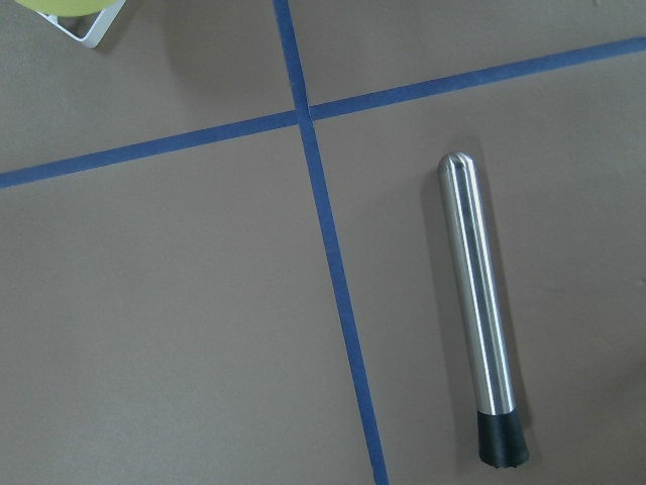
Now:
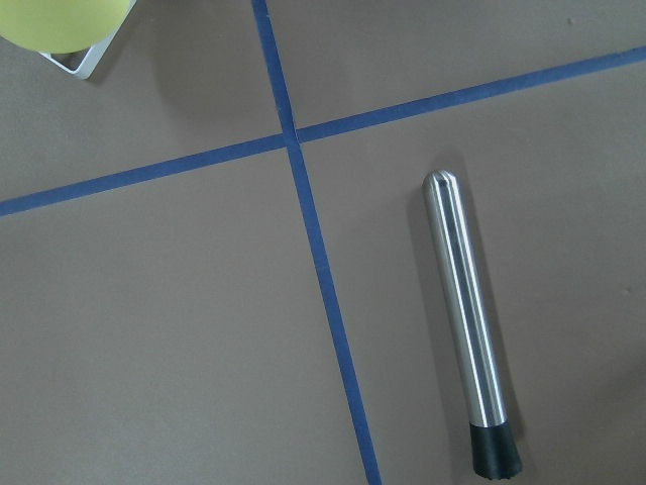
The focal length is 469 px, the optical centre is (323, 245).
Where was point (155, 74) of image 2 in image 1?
[166, 44]
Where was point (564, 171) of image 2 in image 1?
[583, 157]
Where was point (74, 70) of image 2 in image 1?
[81, 37]
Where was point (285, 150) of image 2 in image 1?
[297, 127]
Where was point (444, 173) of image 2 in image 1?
[461, 155]
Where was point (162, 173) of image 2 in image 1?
[170, 147]
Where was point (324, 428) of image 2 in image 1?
[329, 412]
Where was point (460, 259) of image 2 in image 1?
[474, 243]
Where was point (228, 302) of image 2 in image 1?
[235, 282]
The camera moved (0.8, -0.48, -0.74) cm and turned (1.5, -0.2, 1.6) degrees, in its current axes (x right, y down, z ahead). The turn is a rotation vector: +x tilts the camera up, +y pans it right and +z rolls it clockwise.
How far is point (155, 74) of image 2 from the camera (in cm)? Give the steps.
Same point in image 1: (166, 44)
Lens distortion: small
Without the rotation = (166, 44) rotated by (-1.5, 0.2, -1.6) degrees = (164, 63)
Disparity in y = 63 − 74 = -11 px
Pixels from centre = 63 − 245 = -182 px
Depth = (focal length × move down − pixels from centre × move ahead) ÷ disparity = (469 × (-0.48) − (-182) × (-0.74)) ÷ (-11) = (-225.12 − 134.68) ÷ (-11) = -359.8 ÷ (-11) = 32.7 cm
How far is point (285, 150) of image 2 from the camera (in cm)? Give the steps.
Same point in image 1: (297, 127)
Lens distortion: small
Without the rotation = (297, 127) rotated by (-1.5, 0.2, -1.6) degrees = (296, 141)
Disparity in x = 296 − 285 = 11 px
Pixels from centre = 296 − 323 = -27 px
Depth = (focal length × move right − pixels from centre × move ahead) ÷ disparity = (469 × 0.8 − (-27) × (-0.74)) ÷ 11 = (375.2 − 19.98) ÷ 11 = 355.22 ÷ 11 = 32.3 cm
